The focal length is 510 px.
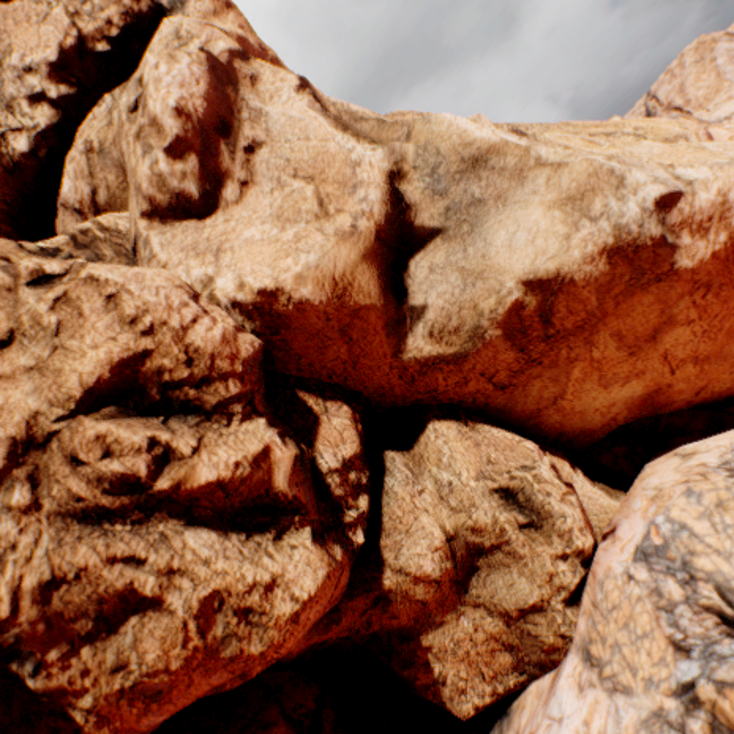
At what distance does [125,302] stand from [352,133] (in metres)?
4.43

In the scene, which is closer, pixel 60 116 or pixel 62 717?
pixel 62 717

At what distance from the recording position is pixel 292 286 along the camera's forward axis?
7.20 metres

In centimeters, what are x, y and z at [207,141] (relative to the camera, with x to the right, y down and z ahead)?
(-237, -341, 772)

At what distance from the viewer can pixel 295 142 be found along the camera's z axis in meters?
8.18

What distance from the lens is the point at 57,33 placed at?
37.1ft

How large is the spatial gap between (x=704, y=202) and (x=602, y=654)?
6.19 meters

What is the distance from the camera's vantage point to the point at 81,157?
986 centimetres

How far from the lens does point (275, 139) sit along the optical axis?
836 centimetres

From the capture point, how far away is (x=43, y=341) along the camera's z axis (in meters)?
6.82

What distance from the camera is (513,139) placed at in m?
7.14

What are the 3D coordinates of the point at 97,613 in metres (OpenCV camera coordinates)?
(-3.54, 3.25, 7.00)

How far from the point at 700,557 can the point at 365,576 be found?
512 cm

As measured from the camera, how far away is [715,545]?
6.52 metres

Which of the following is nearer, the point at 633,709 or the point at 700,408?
the point at 633,709

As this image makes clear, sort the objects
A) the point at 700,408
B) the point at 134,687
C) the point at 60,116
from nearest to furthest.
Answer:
the point at 134,687, the point at 700,408, the point at 60,116

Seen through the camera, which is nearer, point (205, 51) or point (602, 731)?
point (602, 731)

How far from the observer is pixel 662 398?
8.71m

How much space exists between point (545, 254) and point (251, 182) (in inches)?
182

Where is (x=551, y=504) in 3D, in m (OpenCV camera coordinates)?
(3.00, 2.20, 8.00)

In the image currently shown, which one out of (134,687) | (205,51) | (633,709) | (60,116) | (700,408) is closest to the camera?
(633,709)

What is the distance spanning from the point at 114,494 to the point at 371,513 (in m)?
4.00

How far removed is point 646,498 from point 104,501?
26.1 ft
